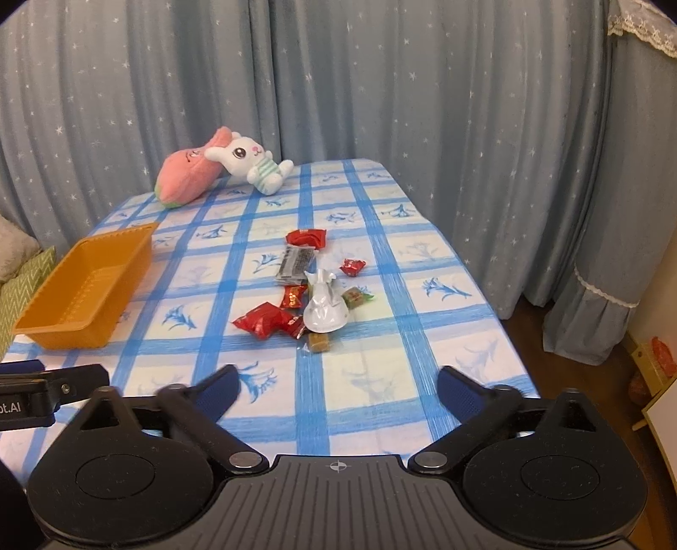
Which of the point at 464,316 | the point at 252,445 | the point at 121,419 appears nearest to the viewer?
the point at 121,419

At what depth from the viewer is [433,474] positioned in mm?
54

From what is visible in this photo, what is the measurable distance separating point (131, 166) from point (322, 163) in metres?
0.628

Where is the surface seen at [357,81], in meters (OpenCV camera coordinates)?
(0.059, -0.614, 0.768)

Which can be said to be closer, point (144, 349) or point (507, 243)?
point (144, 349)

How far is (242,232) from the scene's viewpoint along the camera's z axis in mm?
552

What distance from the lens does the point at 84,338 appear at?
0.315 meters

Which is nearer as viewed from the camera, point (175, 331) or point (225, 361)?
point (225, 361)

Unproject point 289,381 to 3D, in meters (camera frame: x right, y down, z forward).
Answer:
(-0.048, 0.088, 0.306)

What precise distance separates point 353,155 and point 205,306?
718mm

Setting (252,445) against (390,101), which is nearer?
(252,445)

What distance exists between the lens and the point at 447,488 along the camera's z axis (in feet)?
0.157

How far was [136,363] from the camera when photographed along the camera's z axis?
1.069 ft

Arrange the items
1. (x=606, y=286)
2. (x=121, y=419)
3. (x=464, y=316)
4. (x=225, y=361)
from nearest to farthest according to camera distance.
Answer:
(x=121, y=419) → (x=225, y=361) → (x=464, y=316) → (x=606, y=286)

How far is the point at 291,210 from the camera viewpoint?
23.92 inches

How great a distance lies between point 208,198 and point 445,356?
65.8cm

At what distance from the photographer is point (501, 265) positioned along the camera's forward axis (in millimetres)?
1189

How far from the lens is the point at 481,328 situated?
0.337m

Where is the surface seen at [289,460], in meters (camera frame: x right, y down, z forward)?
(-0.010, 0.034, 0.057)

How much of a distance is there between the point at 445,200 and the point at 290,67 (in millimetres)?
685

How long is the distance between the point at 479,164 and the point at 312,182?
2.154 feet

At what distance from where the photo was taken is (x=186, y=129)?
797mm

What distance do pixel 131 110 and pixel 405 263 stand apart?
0.917 m
